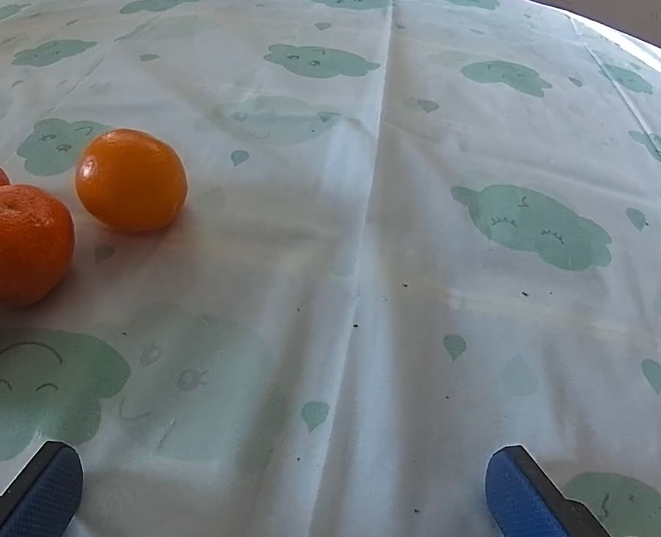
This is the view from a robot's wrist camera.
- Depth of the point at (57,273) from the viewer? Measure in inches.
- Close to 5.0 inches.
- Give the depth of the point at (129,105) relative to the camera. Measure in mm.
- Maybe 216 millimetres.
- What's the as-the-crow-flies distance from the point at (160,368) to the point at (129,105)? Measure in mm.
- approx 153 millimetres
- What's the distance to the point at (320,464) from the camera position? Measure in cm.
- The camera is 11.1 centimetres from the point at (320,464).
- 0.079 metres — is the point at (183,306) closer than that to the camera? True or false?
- False
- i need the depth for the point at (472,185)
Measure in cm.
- It's 19.1 centimetres away.
